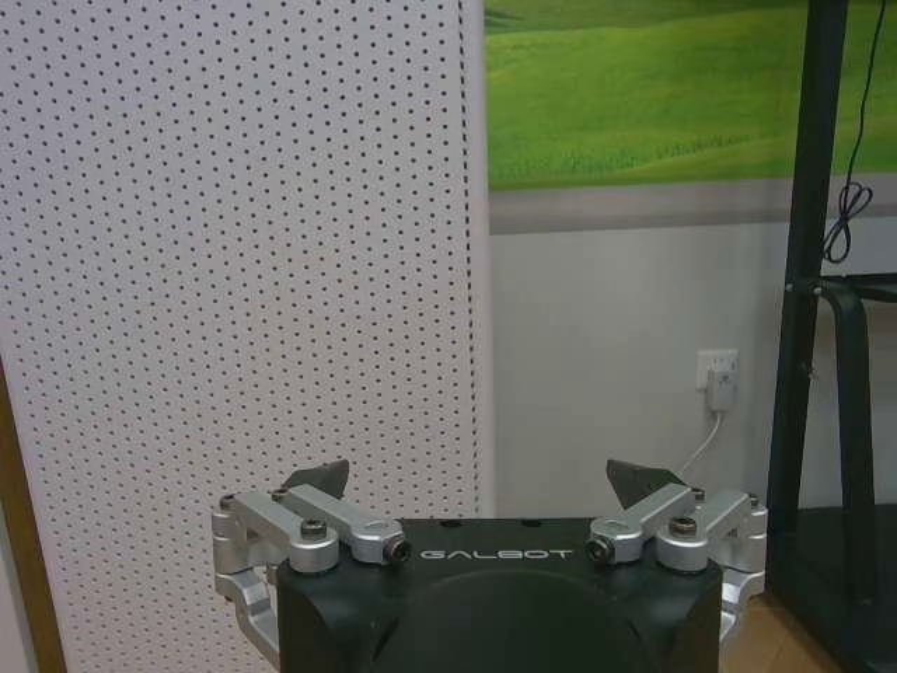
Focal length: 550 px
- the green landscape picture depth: 41.7 inches
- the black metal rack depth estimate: 38.3 inches
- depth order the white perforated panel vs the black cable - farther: the black cable
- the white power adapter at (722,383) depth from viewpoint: 44.8 inches
